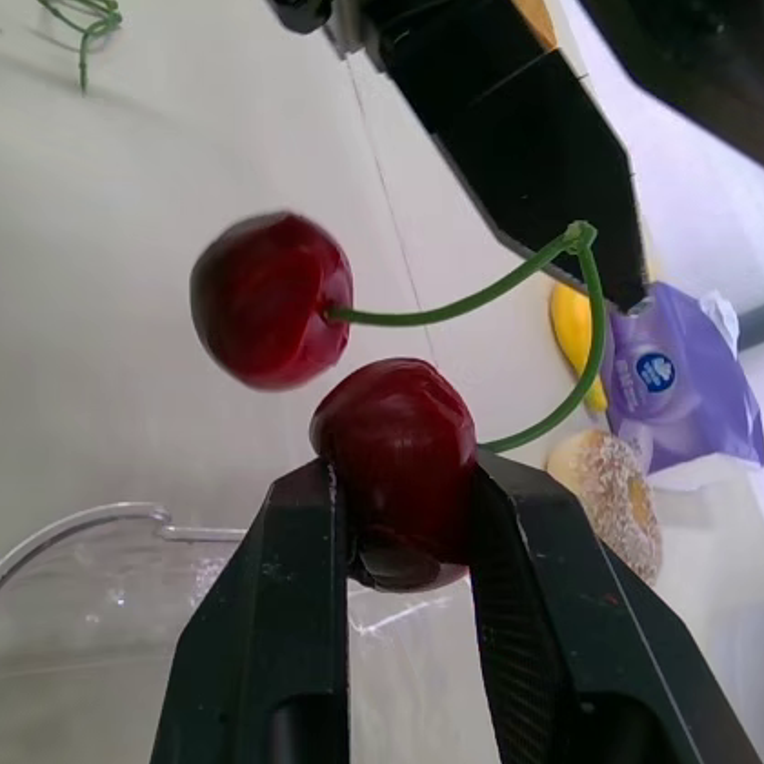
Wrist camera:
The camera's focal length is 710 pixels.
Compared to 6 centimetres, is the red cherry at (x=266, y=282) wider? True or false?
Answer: false
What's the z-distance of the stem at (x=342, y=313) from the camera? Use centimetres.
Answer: It's about 12.5 centimetres away.
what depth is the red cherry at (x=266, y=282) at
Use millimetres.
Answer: Around 119 millimetres.
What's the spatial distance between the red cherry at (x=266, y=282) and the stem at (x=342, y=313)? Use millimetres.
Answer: approx 15 millimetres
